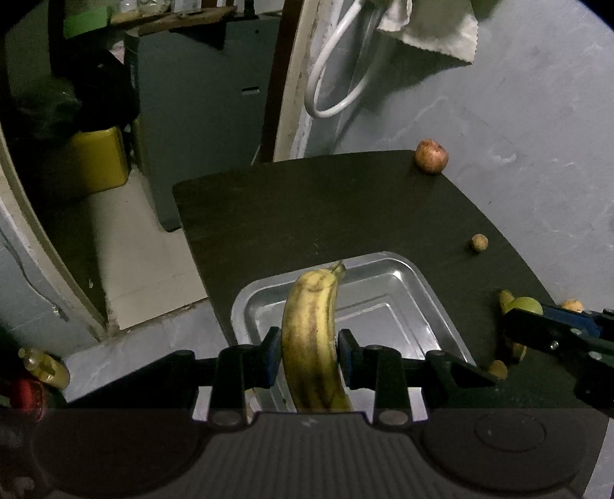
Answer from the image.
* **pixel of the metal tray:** (415, 290)
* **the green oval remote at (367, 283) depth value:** can't see any green oval remote
